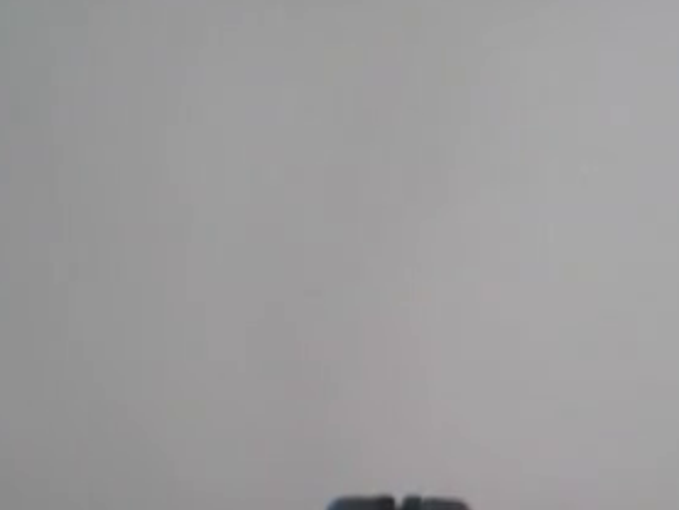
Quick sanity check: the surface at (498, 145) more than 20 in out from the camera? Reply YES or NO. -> YES
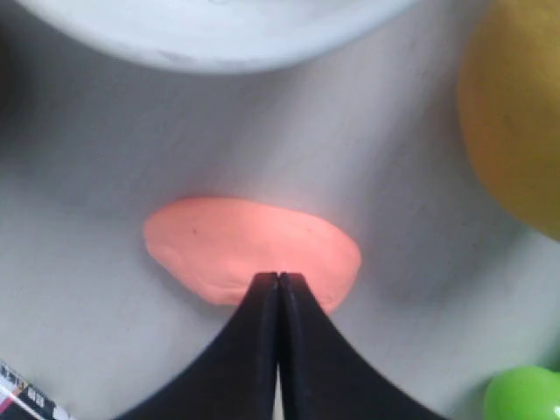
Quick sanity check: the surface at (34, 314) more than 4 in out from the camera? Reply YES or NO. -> YES
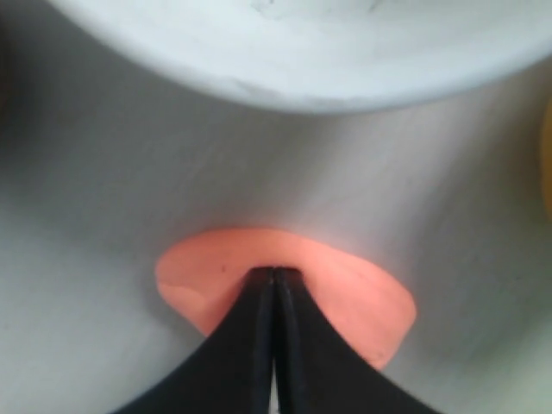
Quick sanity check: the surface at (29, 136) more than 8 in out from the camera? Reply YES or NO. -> NO
